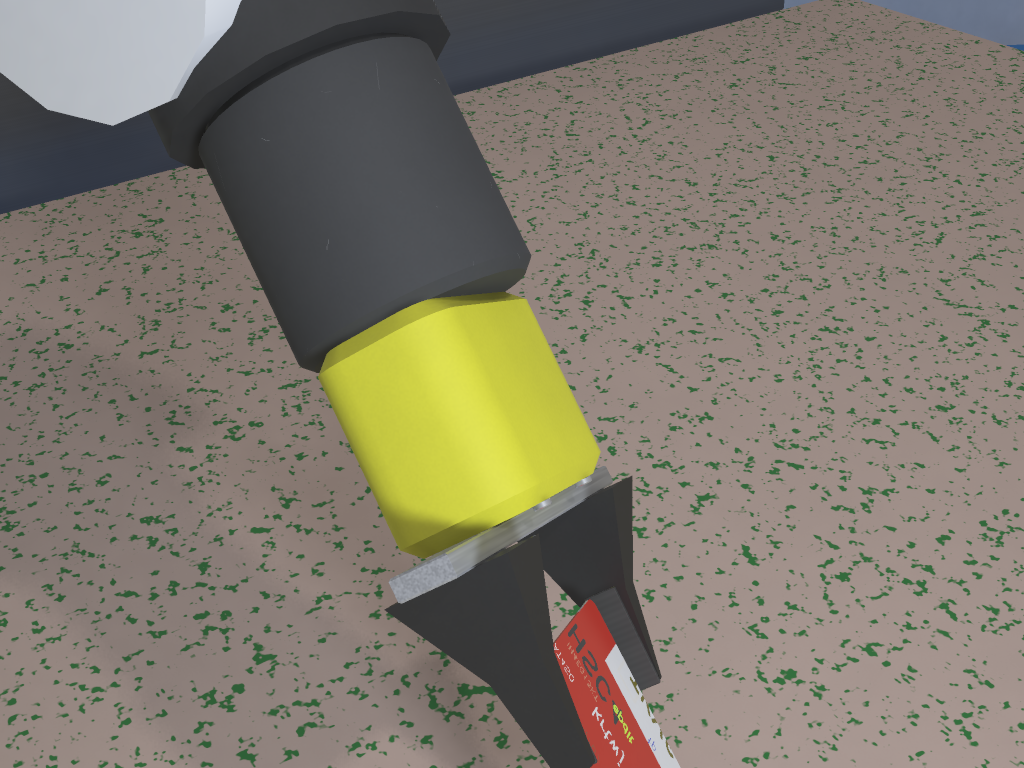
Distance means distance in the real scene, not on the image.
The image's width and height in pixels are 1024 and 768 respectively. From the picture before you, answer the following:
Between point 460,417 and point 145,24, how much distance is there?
121mm

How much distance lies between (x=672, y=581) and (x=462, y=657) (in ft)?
0.846

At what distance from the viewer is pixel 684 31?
1256mm

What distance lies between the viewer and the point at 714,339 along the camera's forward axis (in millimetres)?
721

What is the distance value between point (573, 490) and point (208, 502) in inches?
10.94

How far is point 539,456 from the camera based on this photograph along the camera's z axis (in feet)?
1.078

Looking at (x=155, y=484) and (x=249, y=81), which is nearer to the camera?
(x=249, y=81)

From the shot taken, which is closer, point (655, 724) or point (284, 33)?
point (284, 33)

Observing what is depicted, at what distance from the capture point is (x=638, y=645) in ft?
1.231

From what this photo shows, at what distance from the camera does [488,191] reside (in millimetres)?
342

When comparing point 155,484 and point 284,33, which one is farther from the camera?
point 155,484

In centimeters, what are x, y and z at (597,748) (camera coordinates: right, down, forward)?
(2.1, 9.0, 33.1)

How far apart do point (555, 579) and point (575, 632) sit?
3.4 centimetres

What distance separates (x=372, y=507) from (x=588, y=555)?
23.7cm

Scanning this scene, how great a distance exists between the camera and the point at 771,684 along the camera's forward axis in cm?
50.7

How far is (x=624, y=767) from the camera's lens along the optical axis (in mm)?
340

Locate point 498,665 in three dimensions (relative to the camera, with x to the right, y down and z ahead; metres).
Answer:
(-0.003, 0.065, 0.312)

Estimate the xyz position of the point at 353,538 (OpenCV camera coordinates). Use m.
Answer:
(-0.068, 0.067, 0.582)

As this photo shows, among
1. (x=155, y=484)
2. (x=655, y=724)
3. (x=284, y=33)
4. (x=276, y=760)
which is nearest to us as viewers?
(x=284, y=33)

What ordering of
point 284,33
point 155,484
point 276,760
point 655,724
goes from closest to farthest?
point 284,33 < point 655,724 < point 276,760 < point 155,484

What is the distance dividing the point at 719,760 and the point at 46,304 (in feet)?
1.553

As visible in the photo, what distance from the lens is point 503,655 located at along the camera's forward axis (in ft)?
1.017

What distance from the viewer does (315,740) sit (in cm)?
48.6
